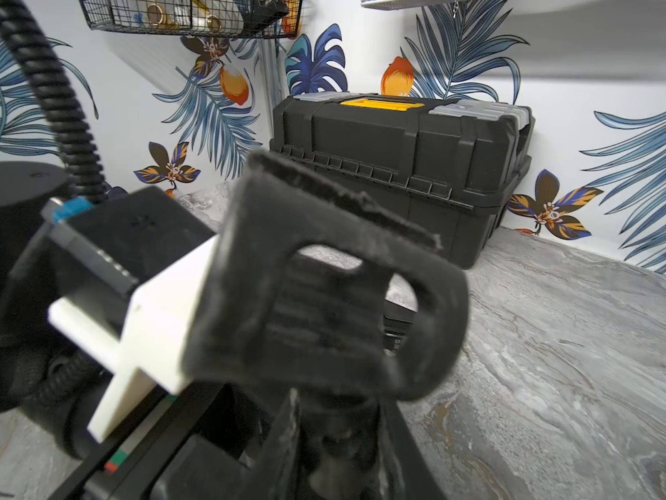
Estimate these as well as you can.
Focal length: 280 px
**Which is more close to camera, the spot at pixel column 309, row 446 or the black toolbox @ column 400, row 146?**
spot at pixel column 309, row 446

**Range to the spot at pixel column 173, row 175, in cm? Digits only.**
68.7

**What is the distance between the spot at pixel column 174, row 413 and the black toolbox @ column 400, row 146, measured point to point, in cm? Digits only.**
35.4

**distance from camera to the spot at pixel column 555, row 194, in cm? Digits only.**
45.2

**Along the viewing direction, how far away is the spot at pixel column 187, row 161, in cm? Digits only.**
70.0

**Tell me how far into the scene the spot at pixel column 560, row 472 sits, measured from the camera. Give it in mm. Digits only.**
203

